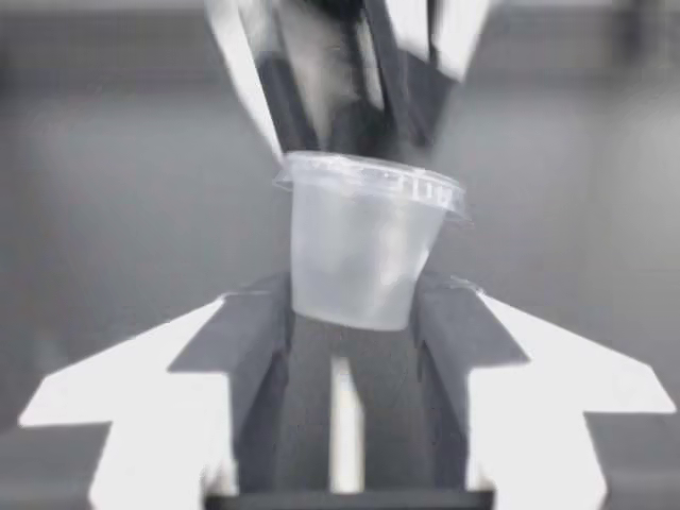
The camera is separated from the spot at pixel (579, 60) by 20.1 inches.
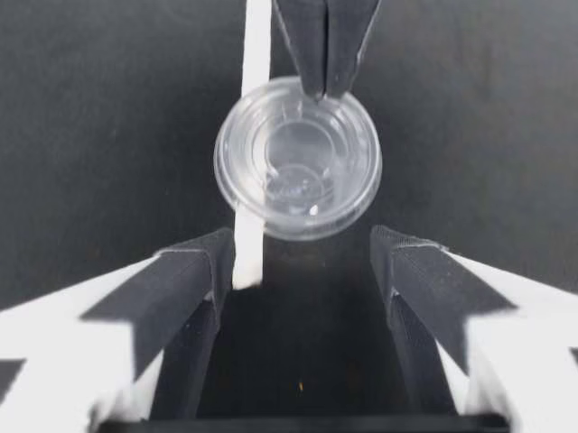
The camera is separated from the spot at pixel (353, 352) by 6.7 inches.
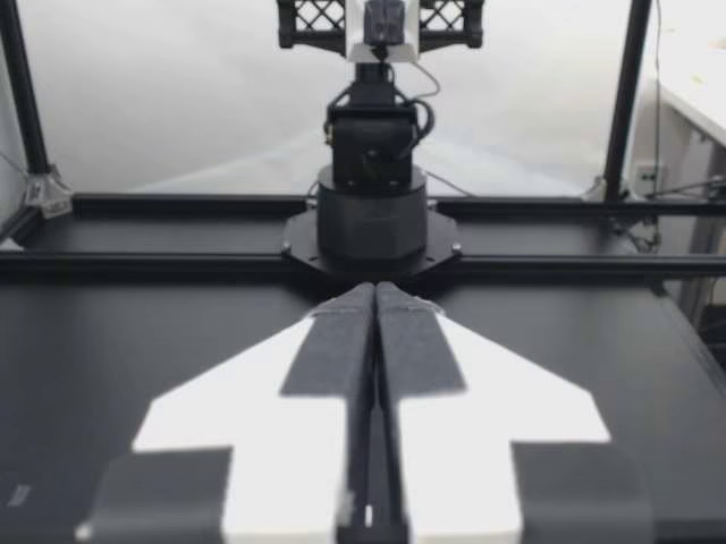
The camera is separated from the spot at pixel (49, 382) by 24.7 inches.
